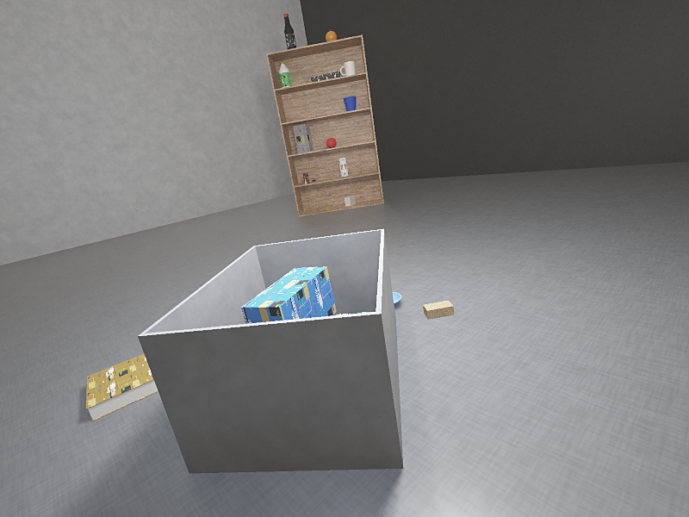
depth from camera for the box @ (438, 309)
79.8cm

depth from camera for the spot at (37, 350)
99.4cm

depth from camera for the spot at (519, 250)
113.5cm

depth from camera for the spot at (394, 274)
110.9cm

